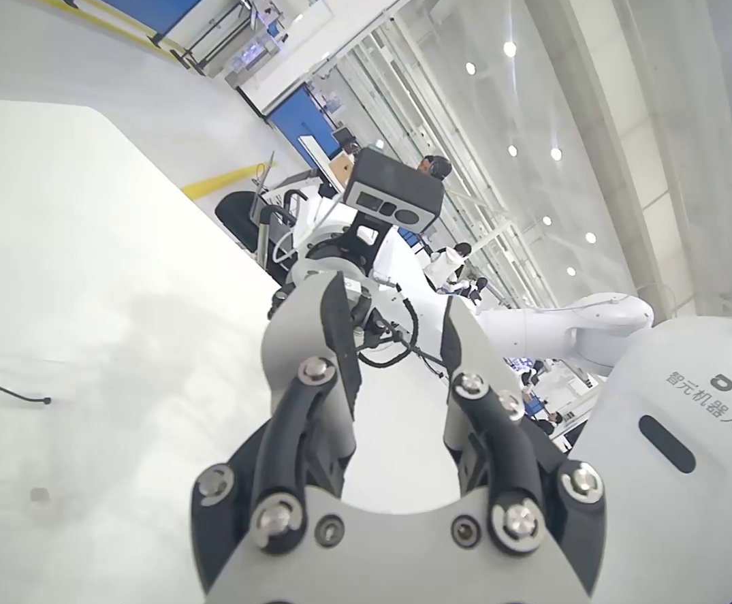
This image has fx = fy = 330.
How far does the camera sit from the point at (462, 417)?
It's 7.7 centimeters away.
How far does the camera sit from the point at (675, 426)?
It's 28.3 centimeters away.
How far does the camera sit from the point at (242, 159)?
It's 343.8 centimeters away.
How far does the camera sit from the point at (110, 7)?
It's 264.8 centimeters away.
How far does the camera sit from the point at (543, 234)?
It's 597.2 centimeters away.
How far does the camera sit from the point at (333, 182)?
It's 207.5 centimeters away.
